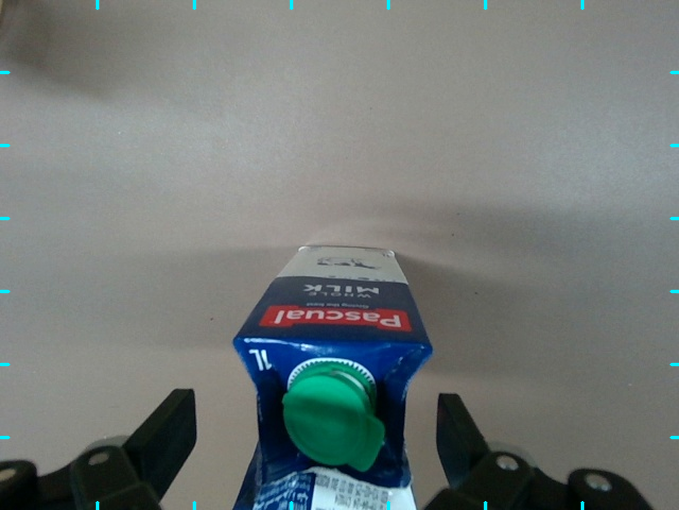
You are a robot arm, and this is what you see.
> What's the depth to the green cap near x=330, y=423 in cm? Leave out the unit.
12.9
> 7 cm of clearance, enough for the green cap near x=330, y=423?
yep
